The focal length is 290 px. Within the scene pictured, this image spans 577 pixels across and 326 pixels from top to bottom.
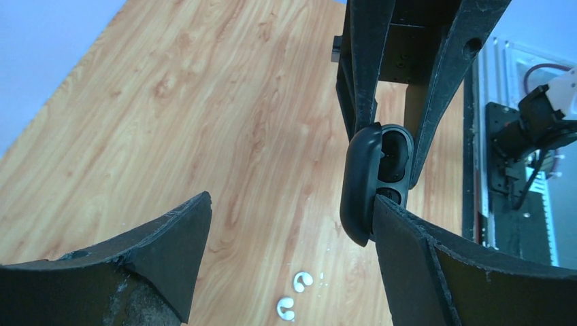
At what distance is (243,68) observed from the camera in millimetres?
551

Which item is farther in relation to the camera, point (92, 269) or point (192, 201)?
point (192, 201)

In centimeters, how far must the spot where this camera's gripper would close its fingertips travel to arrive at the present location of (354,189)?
3.3

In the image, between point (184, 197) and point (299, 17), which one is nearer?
point (184, 197)

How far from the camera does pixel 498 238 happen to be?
1.585 feet

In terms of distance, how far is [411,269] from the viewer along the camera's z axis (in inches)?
3.85

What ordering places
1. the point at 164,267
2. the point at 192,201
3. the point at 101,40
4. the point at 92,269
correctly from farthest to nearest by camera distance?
the point at 101,40
the point at 192,201
the point at 164,267
the point at 92,269

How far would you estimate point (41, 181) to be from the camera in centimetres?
41.4

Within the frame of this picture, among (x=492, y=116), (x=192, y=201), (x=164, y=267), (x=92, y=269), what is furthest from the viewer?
(x=492, y=116)

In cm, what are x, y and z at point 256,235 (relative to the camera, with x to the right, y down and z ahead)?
(-5.5, 10.2, 43.0)

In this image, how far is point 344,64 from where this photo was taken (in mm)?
182

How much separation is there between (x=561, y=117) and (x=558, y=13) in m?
0.373

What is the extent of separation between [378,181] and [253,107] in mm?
391

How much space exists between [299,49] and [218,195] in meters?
0.337

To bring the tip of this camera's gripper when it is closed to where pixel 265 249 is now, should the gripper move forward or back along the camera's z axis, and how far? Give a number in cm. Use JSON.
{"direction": "forward", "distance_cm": 27.4}

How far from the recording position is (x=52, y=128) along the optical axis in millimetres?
449

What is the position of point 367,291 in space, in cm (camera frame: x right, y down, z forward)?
(10.5, 18.0, 42.1)

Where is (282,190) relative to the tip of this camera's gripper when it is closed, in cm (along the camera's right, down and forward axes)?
(-1.7, 2.1, 31.4)

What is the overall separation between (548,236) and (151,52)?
0.770m

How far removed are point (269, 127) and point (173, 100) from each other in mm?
169

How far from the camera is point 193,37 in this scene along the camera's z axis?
56.3 centimetres

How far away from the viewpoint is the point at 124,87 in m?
0.496

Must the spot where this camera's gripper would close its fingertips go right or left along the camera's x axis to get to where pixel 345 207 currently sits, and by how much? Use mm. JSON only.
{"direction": "right", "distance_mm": 29}

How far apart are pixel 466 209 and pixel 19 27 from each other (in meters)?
0.726

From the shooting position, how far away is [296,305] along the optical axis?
399mm

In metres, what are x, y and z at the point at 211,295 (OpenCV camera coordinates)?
(-0.110, 0.173, 0.389)

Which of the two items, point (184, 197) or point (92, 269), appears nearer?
point (92, 269)
